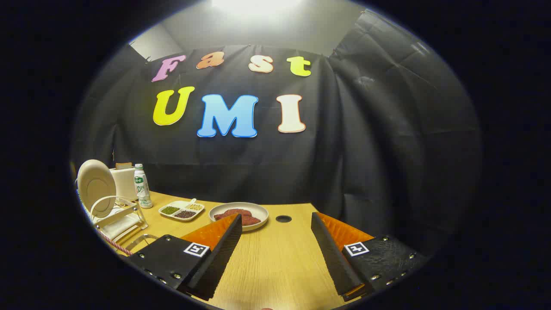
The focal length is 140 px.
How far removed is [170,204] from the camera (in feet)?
1.307

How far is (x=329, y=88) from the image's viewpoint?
2.765 ft

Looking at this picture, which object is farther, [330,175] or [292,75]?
[292,75]

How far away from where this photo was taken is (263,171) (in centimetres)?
75.3

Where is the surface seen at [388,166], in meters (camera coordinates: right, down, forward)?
(0.500, 0.030, 0.500)

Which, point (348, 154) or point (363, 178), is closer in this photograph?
point (363, 178)

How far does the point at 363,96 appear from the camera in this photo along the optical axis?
2.077 feet

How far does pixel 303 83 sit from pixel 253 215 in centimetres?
96.5

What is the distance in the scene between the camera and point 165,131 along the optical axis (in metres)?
0.641

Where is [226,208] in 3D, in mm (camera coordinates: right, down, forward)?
(-189, 196, 458)

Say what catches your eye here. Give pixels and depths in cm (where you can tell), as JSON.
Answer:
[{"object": "white divided tray", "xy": [182, 210], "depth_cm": 37.7}, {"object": "white box", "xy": [123, 181]}, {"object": "white wire dish rack", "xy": [122, 217]}, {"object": "wooden table", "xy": [275, 262], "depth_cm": 19.5}, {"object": "green-labelled bottle", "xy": [141, 185]}, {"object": "cream plate", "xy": [95, 185]}]

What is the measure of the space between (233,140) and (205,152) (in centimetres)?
17.7

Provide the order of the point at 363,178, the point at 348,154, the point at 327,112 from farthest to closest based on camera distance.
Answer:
the point at 327,112 → the point at 348,154 → the point at 363,178

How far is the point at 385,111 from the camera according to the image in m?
0.496

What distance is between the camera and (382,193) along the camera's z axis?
1.666 ft

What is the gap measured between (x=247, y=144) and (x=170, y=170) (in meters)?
0.501

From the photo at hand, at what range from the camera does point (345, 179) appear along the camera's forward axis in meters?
0.729

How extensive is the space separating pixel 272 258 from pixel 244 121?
753 mm
